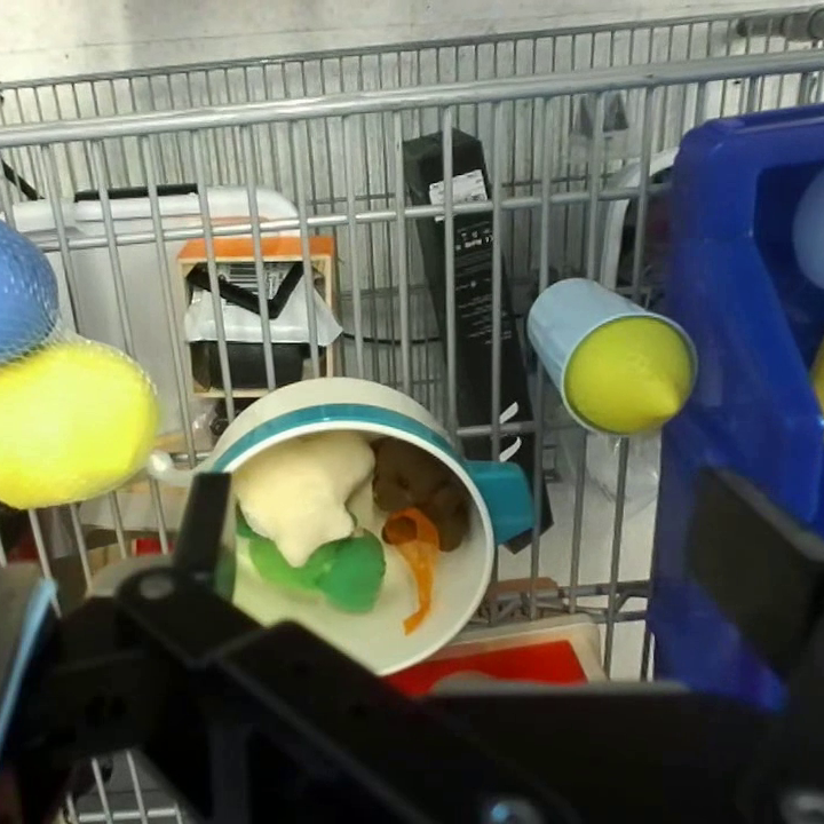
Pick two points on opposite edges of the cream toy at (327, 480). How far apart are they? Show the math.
Real size ≈ 6.2 cm
Endpoints: (251, 527), (373, 452)
Size in pixels = √((373 − 251)² + (527 − 452)²) = 143 px
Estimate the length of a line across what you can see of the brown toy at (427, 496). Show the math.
Real size ≈ 4.9 cm
Endpoints: (376, 461), (468, 524)
Size in pixels = √((468 − 376)² + (524 − 461)²) = 112 px
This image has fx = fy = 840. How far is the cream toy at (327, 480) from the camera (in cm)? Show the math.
Depth = focal length × real size / size in pixels = 840 × 6.2 / 143 = 36.4 cm
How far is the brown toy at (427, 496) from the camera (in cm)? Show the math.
Depth = focal length × real size / size in pixels = 840 × 4.9 / 112 = 36.8 cm
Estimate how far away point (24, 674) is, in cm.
9.7
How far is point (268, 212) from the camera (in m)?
0.74
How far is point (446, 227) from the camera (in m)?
0.78
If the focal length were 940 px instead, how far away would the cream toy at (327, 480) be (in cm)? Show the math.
Depth = focal length × real size / size in pixels = 940 × 6.2 / 143 = 40.8 cm
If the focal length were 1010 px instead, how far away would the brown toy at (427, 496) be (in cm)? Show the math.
Depth = focal length × real size / size in pixels = 1010 × 4.9 / 112 = 44.2 cm
